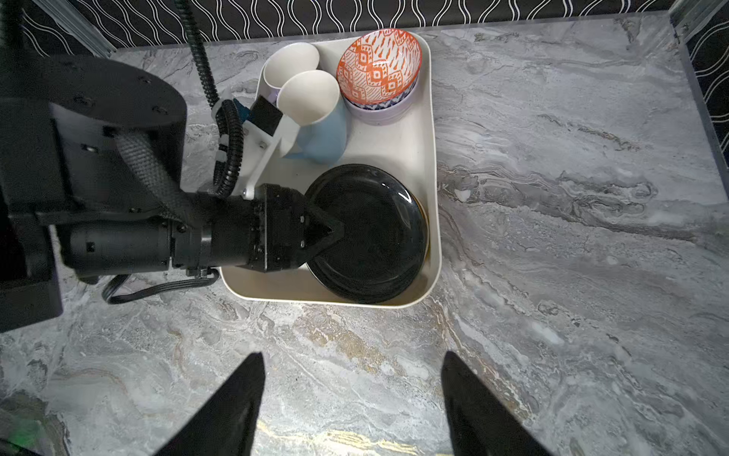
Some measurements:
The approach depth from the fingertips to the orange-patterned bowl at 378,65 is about 382 mm.
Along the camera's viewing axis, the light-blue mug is 340 mm out.
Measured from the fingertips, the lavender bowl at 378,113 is 319 mm away.
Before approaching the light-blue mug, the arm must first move 33 mm to the left and 27 mm up.
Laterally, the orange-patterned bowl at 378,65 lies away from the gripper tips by 46 mm to the right.
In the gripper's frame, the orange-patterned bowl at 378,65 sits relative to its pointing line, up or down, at 110 mm up.
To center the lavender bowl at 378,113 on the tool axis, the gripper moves 41 mm to the right and 53 mm up.
